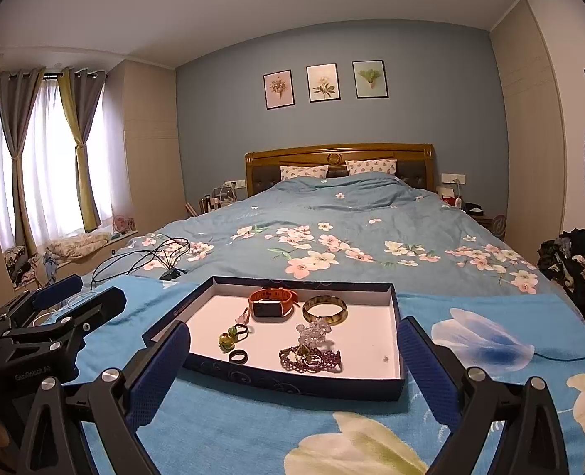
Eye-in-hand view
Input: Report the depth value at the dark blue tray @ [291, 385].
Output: 8.2 inches
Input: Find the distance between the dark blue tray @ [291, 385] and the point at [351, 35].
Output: 108.2 inches
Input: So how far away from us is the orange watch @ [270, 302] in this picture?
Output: 13.5 inches
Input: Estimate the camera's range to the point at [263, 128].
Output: 95.6 inches
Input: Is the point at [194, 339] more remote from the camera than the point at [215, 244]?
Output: Nope
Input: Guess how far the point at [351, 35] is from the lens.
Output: 73.5 inches
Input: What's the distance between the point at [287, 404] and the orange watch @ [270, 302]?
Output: 6.2 inches
